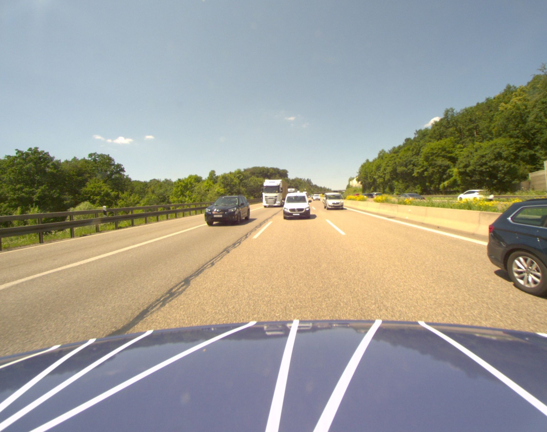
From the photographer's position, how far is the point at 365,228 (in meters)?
11.6

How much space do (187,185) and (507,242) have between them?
5240 centimetres

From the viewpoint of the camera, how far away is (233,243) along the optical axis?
30.4ft

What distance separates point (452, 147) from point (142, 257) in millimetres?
57877

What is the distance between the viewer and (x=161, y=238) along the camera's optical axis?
36.5ft

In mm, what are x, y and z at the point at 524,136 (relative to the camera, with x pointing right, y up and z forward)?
(49289, 15375, 42135)

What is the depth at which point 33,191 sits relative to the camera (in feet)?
164

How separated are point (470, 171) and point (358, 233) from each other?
122 feet

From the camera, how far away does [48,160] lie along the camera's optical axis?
180 feet

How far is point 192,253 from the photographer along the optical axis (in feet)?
26.1

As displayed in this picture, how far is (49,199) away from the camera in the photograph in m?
56.5

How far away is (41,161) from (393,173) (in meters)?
82.7

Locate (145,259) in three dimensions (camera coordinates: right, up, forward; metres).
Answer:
(-3.56, -1.21, 7.42)

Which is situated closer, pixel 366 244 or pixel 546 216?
pixel 546 216

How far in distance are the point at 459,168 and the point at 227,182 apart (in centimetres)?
4521

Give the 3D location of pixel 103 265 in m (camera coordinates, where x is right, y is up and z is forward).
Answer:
(-4.41, -1.26, 7.01)

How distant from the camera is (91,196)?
64985 mm

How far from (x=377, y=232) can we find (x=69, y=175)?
3029 inches

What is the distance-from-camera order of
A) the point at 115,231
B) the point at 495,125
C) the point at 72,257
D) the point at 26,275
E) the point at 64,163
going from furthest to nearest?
1. the point at 64,163
2. the point at 495,125
3. the point at 115,231
4. the point at 72,257
5. the point at 26,275

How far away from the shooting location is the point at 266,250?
7801 millimetres

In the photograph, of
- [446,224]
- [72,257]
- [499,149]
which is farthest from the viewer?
[499,149]

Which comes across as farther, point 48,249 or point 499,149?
point 499,149

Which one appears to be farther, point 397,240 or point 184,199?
point 184,199
